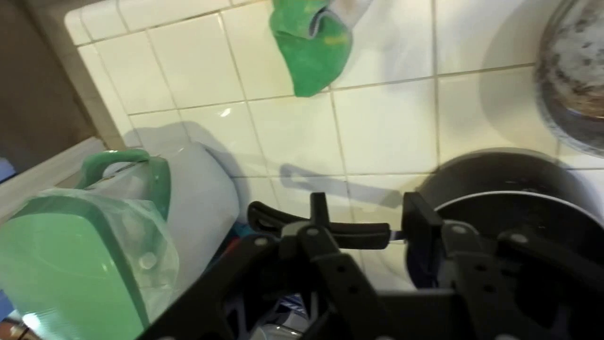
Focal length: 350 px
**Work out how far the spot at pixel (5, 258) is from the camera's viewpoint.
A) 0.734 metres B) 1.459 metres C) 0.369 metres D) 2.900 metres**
C

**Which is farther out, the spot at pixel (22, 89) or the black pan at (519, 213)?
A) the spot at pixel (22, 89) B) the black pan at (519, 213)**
A

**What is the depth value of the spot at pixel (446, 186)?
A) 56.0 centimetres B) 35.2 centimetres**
B

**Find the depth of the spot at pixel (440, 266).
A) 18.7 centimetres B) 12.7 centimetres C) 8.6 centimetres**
B

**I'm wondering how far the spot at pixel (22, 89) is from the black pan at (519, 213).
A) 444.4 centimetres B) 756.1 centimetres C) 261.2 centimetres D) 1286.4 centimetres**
C

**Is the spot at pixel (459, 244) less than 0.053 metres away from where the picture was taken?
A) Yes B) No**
B

